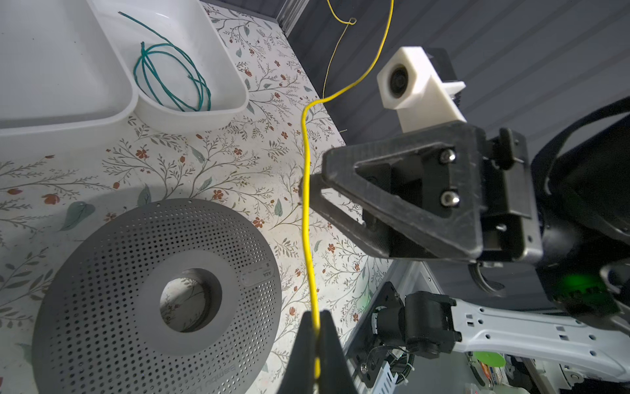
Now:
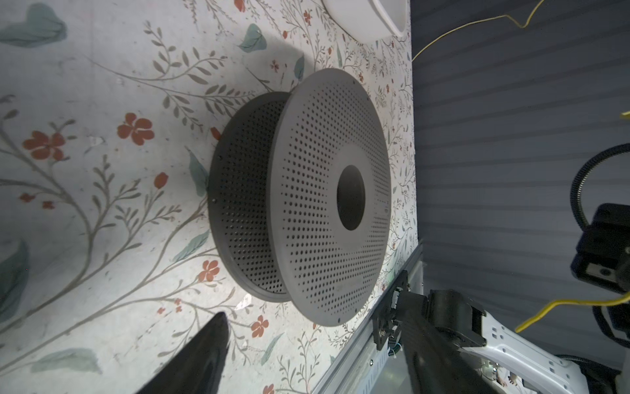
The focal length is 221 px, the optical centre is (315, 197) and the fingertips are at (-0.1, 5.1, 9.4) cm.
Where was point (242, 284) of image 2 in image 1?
out of view
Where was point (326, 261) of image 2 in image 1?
[153, 384]
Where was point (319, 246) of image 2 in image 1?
[136, 377]
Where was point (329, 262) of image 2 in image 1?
[160, 381]
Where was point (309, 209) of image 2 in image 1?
[107, 355]
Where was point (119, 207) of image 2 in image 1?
out of view
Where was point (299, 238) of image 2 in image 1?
[94, 391]
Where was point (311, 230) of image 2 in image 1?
[116, 370]
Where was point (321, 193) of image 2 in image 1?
[124, 330]
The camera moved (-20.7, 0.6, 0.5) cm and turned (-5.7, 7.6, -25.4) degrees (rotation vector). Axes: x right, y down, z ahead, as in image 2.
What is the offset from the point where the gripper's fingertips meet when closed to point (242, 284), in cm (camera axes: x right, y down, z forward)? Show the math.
Same point in image 1: out of view, so can't triangulate
Depth ≈ 18.2 cm
Right of the camera ≈ -6.0 cm
Down from the camera ≈ 6.7 cm
Offset = (right, down, depth) − fingertips = (-6.0, 6.7, 18.2) − (-0.1, 5.1, 9.4) = (-5.9, 1.6, 8.8) cm
If I closed now, would that point be between the fingertips? no
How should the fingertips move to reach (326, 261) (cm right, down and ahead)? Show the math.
Same point in image 1: (153, 384)
Lens distortion: small
Corrected for the turn = (153, 384) rotated by (5.7, -7.6, 25.4) degrees = (48, 275)
Disparity in x = 48 − 326 = -278 px
Pixels from centre = 48 − 315 = -267 px
Depth = (focal length × move right − pixels from centre × move ahead) ÷ disparity = (221 × (-20.7) − (-267) × 0.5) ÷ (-278) = (-4574.7 − (-133.5)) ÷ (-278) = -4441.2 ÷ (-278) = 16.0 cm
Right of the camera ≈ 0.8 cm
Down from the camera ≈ 4.3 cm
Offset = (right, down, depth) − fingertips = (0.8, 4.3, 16.0) − (-0.1, 5.1, 9.4) = (0.9, -0.8, 6.6) cm
If I closed now, would that point be between the fingertips? no
